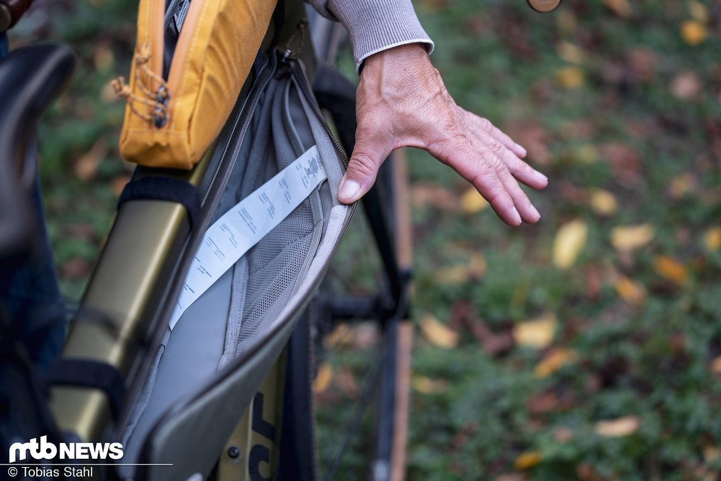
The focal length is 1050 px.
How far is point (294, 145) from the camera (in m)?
0.787
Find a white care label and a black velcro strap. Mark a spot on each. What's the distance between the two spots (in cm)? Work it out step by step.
White care label: pixel (248, 225), depth ≈ 76.2 cm
Black velcro strap: pixel (164, 193), depth ≈ 71.3 cm
Difference in the image plane ≈ 5.5 cm
Depth difference = 76.2 − 71.3 = 4.9 cm
Distance = √(difference in the image plane² + depth difference²) = √(5.5² + 4.9²) = 7.4 cm
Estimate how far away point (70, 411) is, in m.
0.645
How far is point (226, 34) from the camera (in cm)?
72.0
